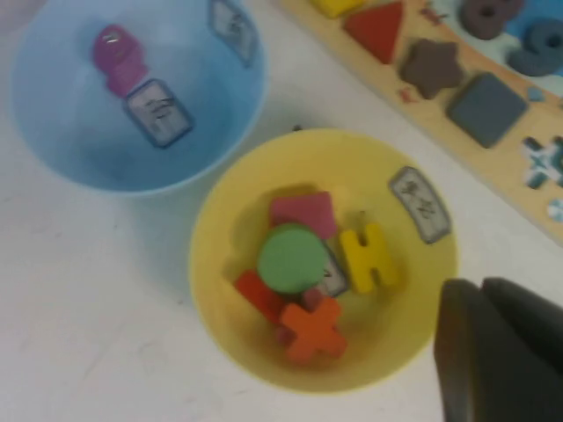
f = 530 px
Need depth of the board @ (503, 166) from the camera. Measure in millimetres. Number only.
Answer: 292
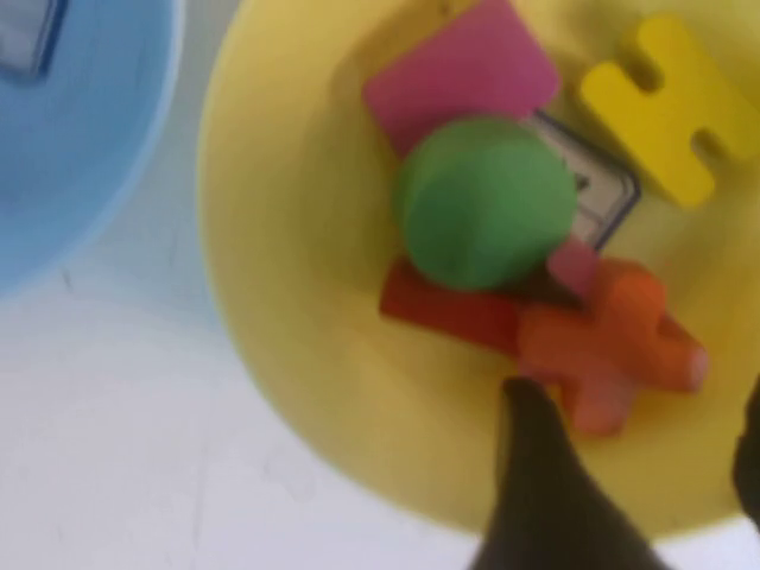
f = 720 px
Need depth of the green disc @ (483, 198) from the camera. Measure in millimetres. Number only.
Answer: 129
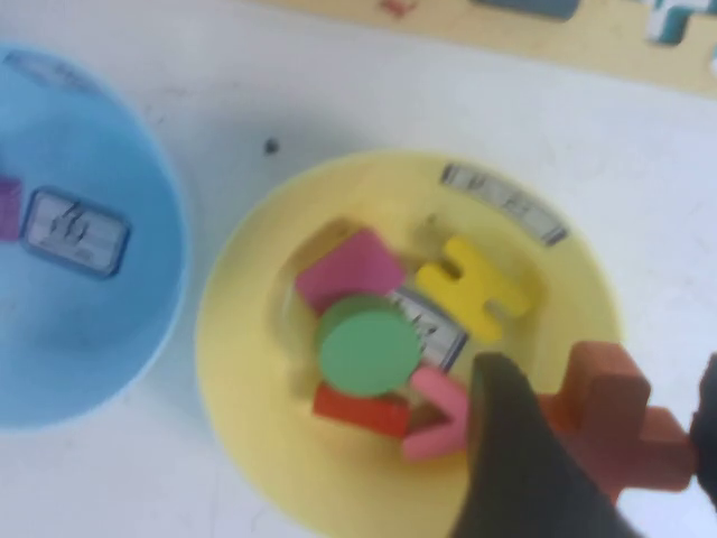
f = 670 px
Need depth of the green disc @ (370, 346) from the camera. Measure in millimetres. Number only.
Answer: 213
